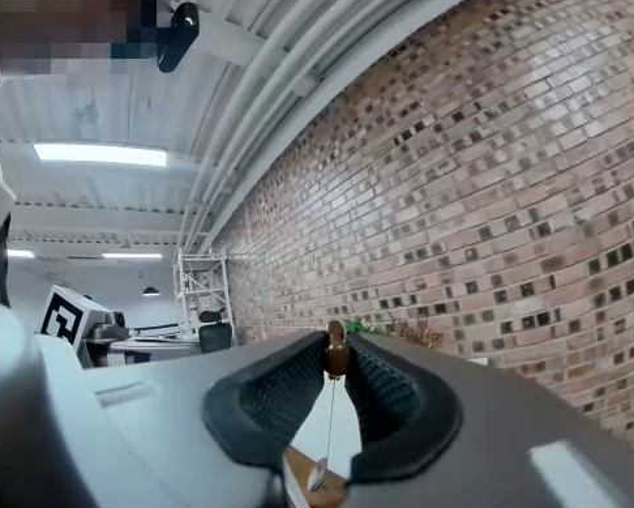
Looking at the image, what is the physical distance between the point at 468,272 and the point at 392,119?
0.802 m

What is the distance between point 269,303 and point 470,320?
155.4 cm

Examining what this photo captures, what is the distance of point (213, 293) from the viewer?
8.423ft

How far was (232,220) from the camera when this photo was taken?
253.4 centimetres

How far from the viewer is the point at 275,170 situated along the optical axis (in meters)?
1.657

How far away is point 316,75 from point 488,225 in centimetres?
158.8

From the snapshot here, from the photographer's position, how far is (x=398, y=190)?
82.3 centimetres

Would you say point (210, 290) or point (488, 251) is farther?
point (210, 290)

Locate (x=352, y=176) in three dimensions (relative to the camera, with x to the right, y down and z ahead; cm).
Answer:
(19.4, -42.5, 102.1)

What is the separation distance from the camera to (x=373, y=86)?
87.0cm

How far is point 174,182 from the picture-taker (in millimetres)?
2270

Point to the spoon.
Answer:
(317, 477)

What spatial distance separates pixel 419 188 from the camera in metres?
0.747

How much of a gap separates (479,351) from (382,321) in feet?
1.474

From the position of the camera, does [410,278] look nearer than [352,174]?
Yes

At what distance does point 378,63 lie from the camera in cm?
82.0

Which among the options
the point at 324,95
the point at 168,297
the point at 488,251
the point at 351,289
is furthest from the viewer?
the point at 168,297

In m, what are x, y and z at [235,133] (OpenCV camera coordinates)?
(-0.698, -0.978, 1.422)
